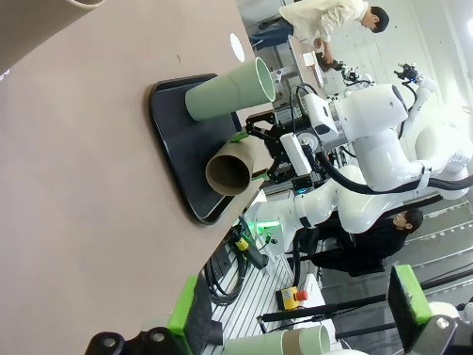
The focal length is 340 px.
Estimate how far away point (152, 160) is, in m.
0.490
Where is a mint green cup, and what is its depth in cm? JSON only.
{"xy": [245, 87], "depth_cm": 58.5}
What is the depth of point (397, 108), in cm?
58.6
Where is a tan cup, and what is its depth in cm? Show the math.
Location: (228, 169)
Edges: (229, 142), (229, 195)
Apparent size = 195 - 142 = 53 px
Physical size ≈ 10.3 cm
Depth = focal length * physical size / apparent size = 340 * 10.3 / 53 = 66.1 cm
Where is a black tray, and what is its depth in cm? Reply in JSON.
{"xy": [189, 141], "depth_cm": 61.0}
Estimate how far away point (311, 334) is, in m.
0.686
